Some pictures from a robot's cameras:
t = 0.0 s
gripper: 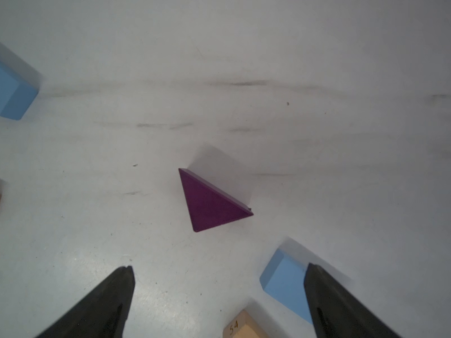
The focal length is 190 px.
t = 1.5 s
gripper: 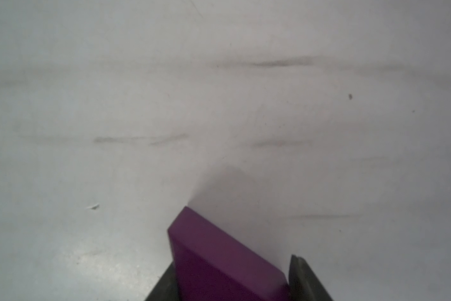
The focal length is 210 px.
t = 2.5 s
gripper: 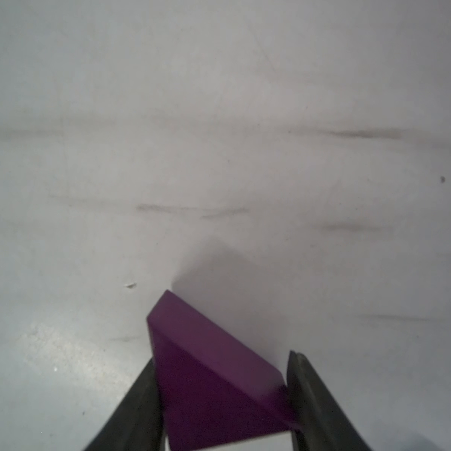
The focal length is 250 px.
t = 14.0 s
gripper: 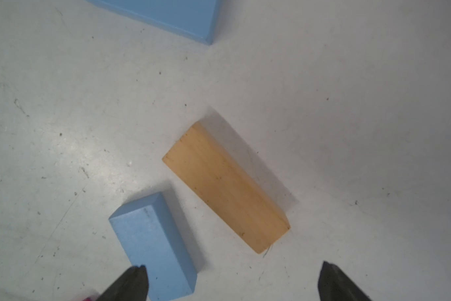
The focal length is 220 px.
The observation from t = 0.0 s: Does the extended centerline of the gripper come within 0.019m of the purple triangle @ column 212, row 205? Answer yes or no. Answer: yes
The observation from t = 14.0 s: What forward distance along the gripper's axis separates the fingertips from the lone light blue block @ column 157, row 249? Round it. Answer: 0.03m in the pointing direction.
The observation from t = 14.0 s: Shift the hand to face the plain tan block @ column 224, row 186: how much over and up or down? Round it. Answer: Shift 0.01m left and 0.02m up.
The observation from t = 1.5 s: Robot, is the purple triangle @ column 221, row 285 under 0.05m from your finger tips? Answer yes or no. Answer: yes
